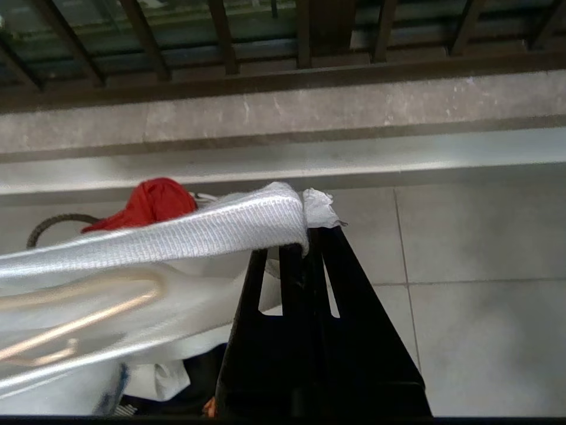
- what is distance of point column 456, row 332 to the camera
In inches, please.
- 31.6 inches
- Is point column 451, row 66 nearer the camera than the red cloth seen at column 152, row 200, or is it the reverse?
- the red cloth seen at column 152, row 200
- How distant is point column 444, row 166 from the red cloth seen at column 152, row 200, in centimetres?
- 64.2 centimetres
